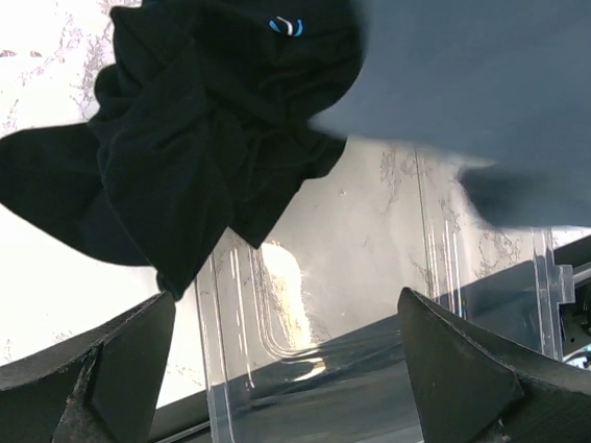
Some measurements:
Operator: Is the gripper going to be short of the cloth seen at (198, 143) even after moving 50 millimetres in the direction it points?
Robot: Yes.
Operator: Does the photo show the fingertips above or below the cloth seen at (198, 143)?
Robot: Below.
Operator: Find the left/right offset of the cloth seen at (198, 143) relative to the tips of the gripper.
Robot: Left by 5.2 centimetres.
